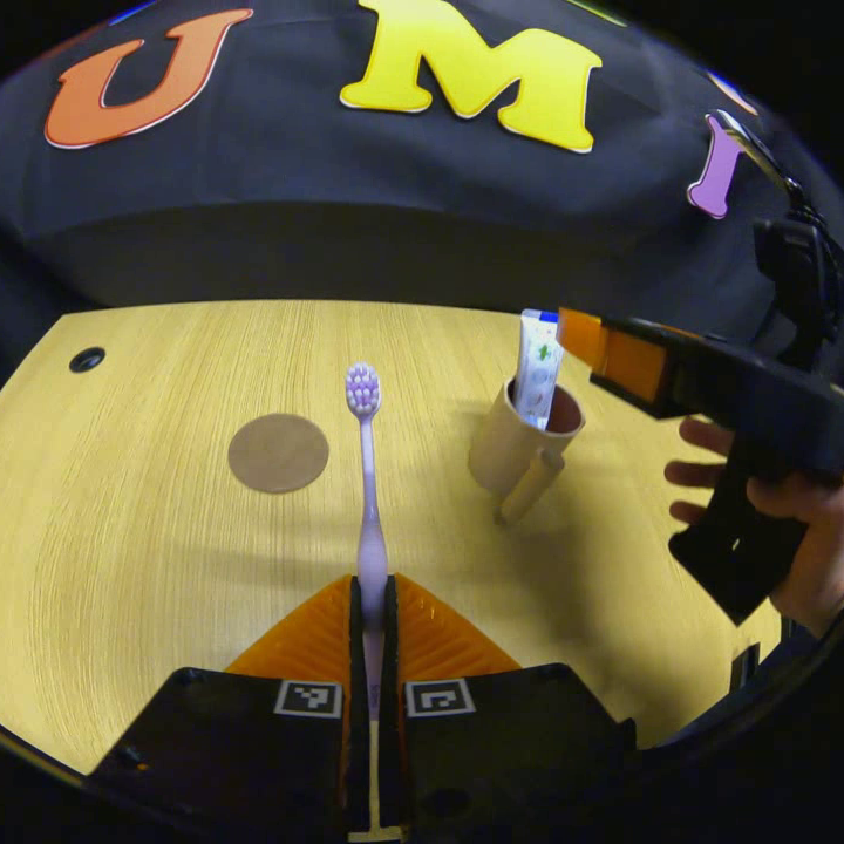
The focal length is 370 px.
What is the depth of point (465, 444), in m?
0.367
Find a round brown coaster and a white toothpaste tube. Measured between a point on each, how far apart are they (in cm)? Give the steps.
Round brown coaster: at (278, 447), depth ≈ 33.8 cm
White toothpaste tube: at (538, 367), depth ≈ 25.8 cm
Difference across the image ≈ 22.3 cm
Depth difference = 33.8 − 25.8 = 8.0 cm
Distance = √(difference across the image² + depth difference²) = √(22.3² + 8.0²) = 23.7 cm
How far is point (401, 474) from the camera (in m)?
0.334
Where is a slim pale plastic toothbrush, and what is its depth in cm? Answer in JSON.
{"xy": [361, 385], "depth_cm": 15.5}
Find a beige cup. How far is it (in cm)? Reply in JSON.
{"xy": [517, 464], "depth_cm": 29.2}
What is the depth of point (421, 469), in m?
0.340
